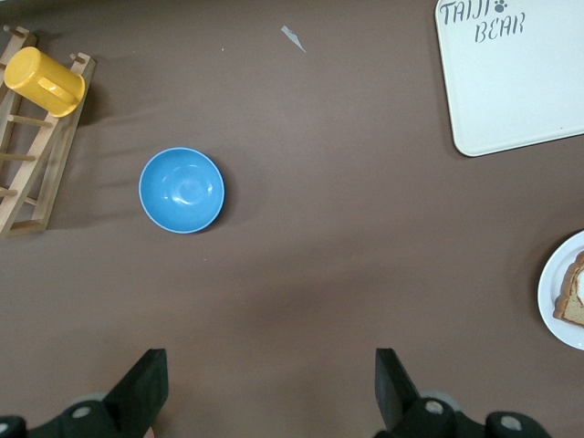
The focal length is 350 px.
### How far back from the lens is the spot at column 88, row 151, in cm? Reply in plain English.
The spot at column 88, row 151 sits about 59.1 cm away.

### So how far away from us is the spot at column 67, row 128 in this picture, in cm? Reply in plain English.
About 57.1 cm from the camera.

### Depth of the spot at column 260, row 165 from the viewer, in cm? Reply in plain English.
Approximately 59.2 cm.

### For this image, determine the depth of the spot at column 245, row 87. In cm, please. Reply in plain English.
57.6 cm, roughly.

